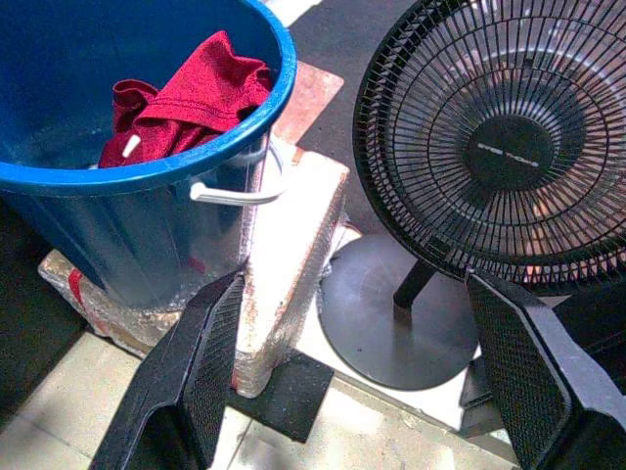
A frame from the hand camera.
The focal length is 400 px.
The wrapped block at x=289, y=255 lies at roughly 0.595 meters from the camera.
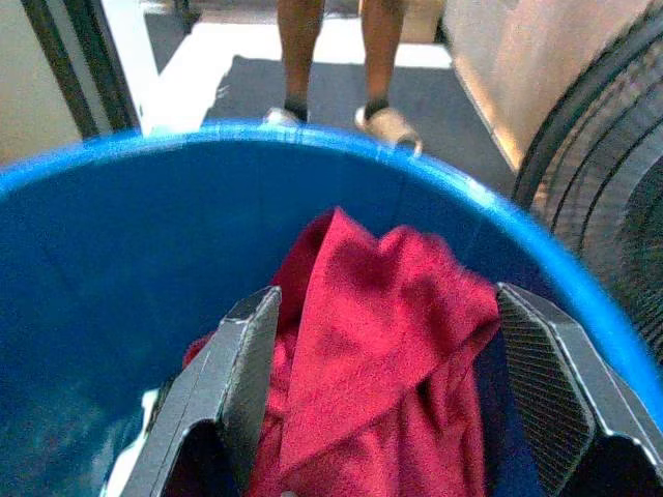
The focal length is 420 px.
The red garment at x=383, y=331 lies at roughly 0.201 meters from the camera.
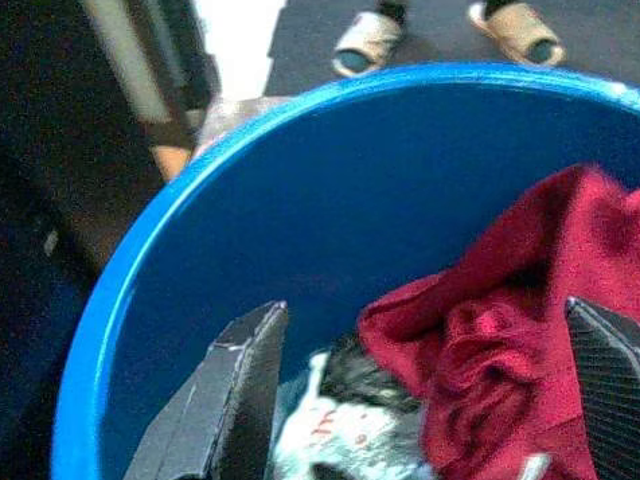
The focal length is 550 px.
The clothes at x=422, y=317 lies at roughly 0.375 meters from the camera.
